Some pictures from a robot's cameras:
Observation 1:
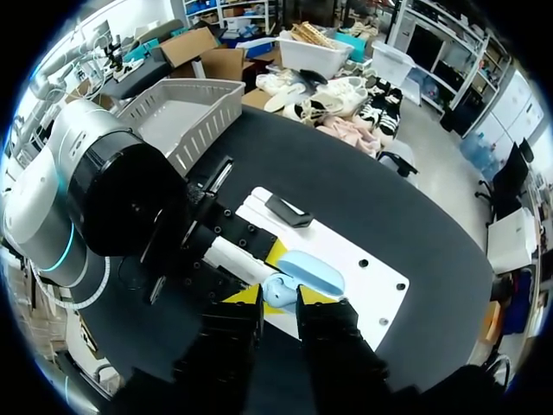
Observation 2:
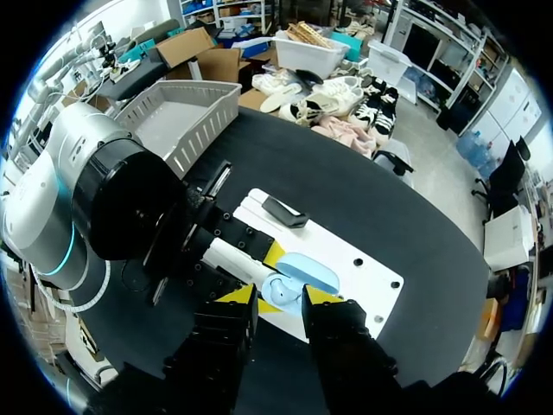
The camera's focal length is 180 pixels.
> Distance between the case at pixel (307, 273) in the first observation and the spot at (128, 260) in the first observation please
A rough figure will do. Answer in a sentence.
I'd say 334 millimetres.
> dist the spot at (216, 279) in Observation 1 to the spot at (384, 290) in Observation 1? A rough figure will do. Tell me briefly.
Somewhere around 240 millimetres.
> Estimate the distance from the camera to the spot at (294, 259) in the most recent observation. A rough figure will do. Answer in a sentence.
The camera is 117 millimetres from the spot at (294, 259) in the most recent observation.
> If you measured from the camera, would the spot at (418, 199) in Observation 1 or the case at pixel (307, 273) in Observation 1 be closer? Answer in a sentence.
It looks like the case at pixel (307, 273) in Observation 1 is nearer.
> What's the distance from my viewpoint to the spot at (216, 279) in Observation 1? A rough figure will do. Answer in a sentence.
Its depth is about 118 millimetres.
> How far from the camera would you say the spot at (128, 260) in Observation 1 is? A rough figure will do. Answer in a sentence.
The depth is 247 millimetres.
